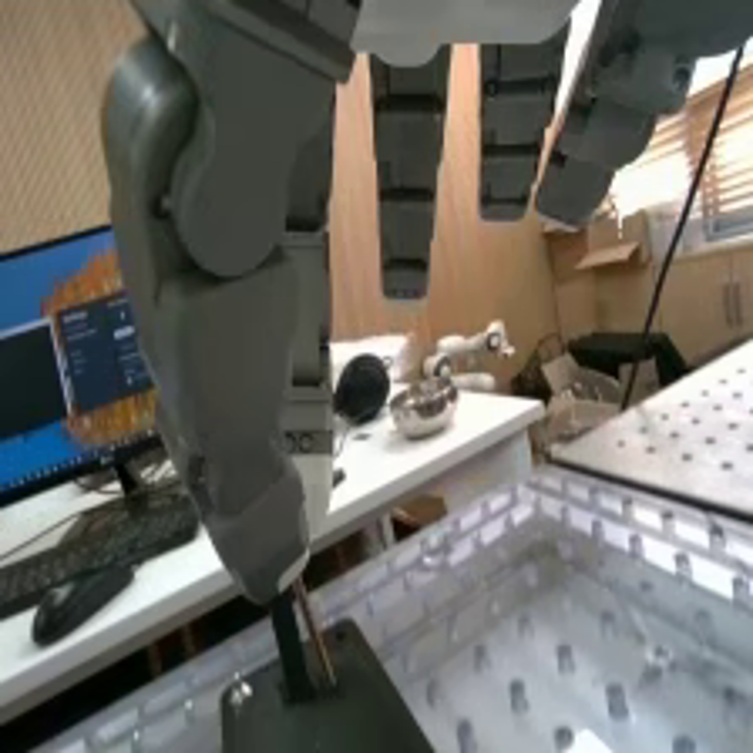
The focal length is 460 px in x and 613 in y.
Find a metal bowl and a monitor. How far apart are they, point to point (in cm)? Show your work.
Metal bowl: pixel (425, 408), depth ≈ 73.0 cm
Monitor: pixel (75, 394), depth ≈ 81.9 cm
Offset in the image plane ≈ 61.7 cm
Depth offset = 81.9 - 73.0 = 8.9 cm
Straight-line distance = √(offset in the image plane² + depth offset²) = √(61.7² + 8.9²) = 62.3 cm
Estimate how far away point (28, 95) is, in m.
2.161
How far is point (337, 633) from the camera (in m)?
0.231
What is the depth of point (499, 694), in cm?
18.2
